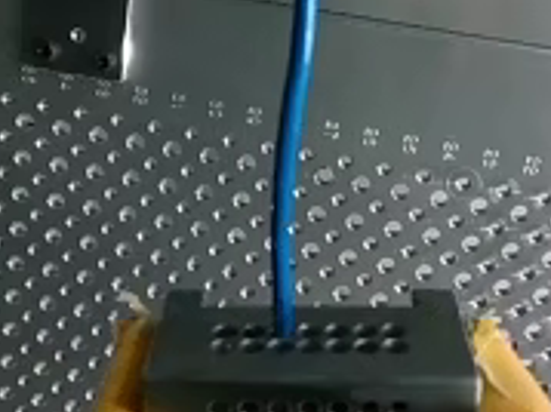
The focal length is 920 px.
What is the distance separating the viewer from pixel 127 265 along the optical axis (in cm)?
50.1

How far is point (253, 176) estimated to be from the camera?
477 millimetres

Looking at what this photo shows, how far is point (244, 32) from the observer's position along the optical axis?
458 mm

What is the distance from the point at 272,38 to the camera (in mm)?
457

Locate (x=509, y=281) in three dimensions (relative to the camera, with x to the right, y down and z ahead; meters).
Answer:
(0.119, 0.038, 0.468)

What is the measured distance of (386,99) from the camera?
455mm

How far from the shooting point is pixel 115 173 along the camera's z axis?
489mm

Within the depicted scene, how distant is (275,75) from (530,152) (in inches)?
5.15

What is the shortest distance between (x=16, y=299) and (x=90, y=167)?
3.60 inches

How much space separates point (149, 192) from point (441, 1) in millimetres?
177

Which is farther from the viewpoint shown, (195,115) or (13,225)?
(13,225)

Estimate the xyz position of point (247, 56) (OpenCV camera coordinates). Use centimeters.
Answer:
(-1.4, -7.4, 46.1)

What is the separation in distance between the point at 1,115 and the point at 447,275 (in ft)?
0.81

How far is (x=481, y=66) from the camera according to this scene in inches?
17.42

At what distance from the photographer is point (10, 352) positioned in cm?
52.8

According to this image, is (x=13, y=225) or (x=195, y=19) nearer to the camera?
(x=195, y=19)

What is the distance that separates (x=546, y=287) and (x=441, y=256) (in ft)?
0.18

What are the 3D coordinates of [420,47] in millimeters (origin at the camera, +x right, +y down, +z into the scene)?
(70, -76, 445)

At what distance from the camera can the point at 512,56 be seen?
0.44 m

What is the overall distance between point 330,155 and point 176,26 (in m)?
0.10
